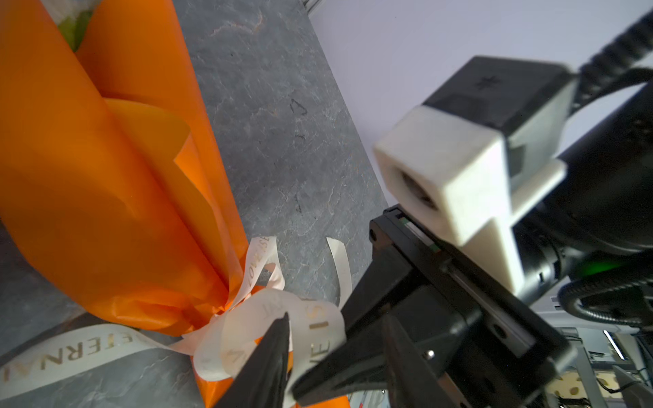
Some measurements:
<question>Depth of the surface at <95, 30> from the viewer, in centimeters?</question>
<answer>16.0</answer>
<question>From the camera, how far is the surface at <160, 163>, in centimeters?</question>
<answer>14.4</answer>
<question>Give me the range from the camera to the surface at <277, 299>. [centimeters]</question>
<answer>12.9</answer>
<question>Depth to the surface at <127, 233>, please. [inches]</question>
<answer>5.2</answer>
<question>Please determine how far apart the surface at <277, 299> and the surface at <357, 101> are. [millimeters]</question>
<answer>656</answer>
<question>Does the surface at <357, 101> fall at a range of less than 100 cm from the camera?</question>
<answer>Yes.</answer>
